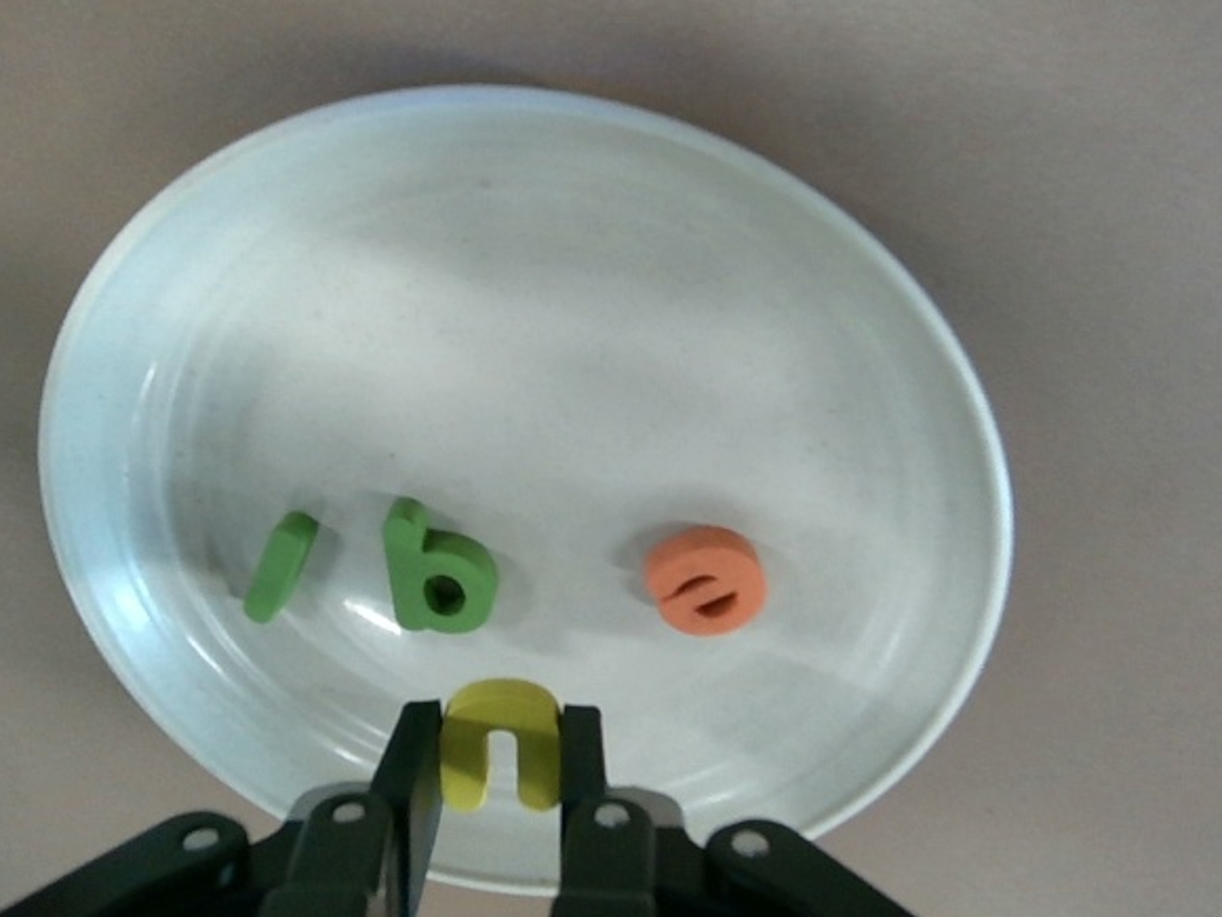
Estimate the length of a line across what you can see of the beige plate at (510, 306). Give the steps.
True size ≈ 18.6 cm
Edges: (41, 430), (1011, 488)
Size in pixels = sqrt((1011 - 41)^2 + (488 - 430)^2) = 972 px
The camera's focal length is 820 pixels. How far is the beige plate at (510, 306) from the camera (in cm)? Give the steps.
Depth = focal length * true size / size in pixels = 820 * 18.6 / 972 = 15.7 cm
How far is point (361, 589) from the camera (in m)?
0.203
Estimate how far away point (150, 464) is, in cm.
18.1
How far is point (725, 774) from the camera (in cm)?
20.9
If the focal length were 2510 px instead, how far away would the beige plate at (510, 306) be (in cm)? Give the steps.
Depth = focal length * true size / size in pixels = 2510 * 18.6 / 972 = 48.0 cm
